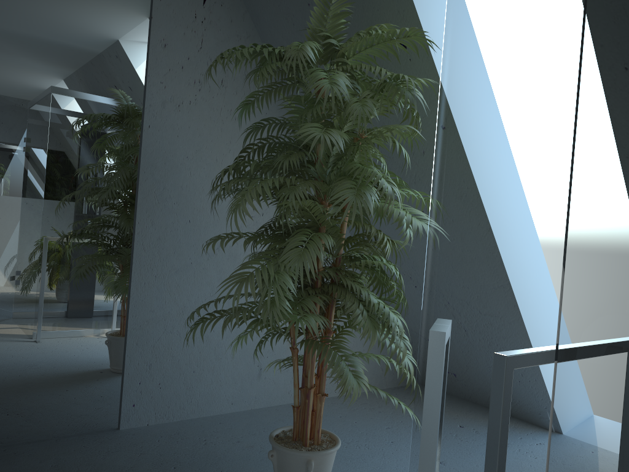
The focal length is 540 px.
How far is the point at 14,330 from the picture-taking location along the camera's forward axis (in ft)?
8.05

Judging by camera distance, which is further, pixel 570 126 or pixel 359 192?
pixel 359 192

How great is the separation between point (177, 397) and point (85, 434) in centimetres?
48

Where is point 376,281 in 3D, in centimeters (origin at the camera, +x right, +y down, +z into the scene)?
(26, 19, 227)

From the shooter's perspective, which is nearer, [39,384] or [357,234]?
[357,234]

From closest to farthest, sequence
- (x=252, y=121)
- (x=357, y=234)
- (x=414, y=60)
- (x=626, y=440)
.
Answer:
(x=626, y=440)
(x=357, y=234)
(x=414, y=60)
(x=252, y=121)

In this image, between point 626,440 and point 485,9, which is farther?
point 485,9

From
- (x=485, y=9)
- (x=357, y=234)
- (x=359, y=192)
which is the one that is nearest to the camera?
(x=485, y=9)

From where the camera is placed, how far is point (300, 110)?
2.02 metres

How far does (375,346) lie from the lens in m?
3.81

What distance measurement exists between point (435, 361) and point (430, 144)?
7.66 feet

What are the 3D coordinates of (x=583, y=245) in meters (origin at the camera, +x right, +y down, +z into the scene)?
(0.22, 0.01, 0.44)

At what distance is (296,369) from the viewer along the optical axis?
2.12 metres

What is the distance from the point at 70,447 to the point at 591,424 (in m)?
2.59

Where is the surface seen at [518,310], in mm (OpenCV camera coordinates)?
(170, 62, 455)

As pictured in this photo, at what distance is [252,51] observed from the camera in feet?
6.11

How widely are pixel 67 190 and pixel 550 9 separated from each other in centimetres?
250

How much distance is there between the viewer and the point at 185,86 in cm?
286

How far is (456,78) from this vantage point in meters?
0.47

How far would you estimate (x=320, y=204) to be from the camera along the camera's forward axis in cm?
189

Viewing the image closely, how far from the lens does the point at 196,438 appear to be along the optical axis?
2720 millimetres

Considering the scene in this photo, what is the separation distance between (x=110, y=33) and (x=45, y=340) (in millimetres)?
1495

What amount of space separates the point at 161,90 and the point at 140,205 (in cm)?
60
